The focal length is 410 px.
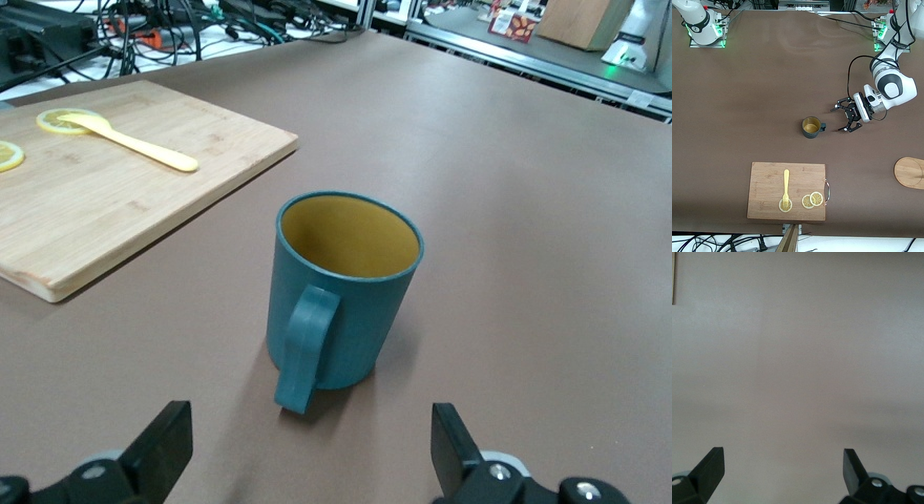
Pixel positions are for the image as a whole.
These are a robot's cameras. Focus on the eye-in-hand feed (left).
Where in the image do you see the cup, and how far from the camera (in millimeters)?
(342, 294), 194 millimeters

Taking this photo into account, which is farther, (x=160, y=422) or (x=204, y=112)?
(x=204, y=112)

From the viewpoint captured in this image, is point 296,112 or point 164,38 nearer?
point 296,112

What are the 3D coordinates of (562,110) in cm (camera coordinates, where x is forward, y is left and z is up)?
(100.2, -55.4, 36.2)

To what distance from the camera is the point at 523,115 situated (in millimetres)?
885

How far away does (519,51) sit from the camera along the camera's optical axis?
171.6 centimetres

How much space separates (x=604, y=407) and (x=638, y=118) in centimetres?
116.6

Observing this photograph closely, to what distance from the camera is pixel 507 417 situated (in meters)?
0.261

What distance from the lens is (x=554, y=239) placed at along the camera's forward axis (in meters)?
0.463

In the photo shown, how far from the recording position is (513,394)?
0.276 m

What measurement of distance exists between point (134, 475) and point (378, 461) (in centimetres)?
14.5

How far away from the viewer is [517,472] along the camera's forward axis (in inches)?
4.08

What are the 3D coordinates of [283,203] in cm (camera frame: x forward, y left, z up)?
(40.6, 5.6, 5.3)

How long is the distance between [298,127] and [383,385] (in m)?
0.409

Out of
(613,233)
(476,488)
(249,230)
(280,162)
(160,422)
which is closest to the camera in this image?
(476,488)

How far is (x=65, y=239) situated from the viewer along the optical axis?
280 millimetres

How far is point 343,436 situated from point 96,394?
13.6cm

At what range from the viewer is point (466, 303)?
1.123ft
